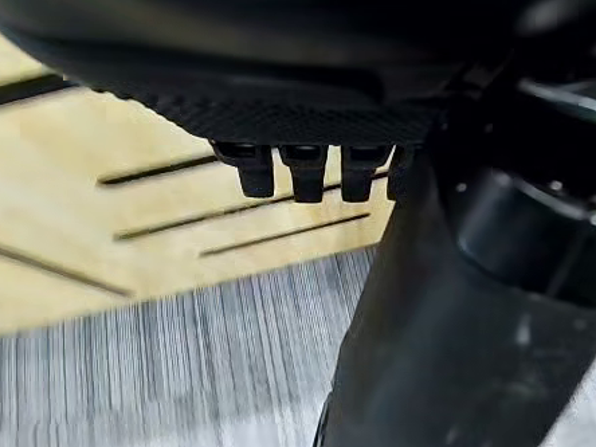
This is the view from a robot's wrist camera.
> How far into the scene is the spot at pixel [434, 379], counting from the camera? Reply in plain English.
Measured from the camera, the spot at pixel [434, 379] is 0.058m away.
> Determine whether the spot at pixel [359, 184] is located at a distance greater than 0.06m from the camera.
yes
> How far does the camera sit from the spot at pixel [309, 384]? Reply in plain English.
The spot at pixel [309, 384] sits 0.570m from the camera.
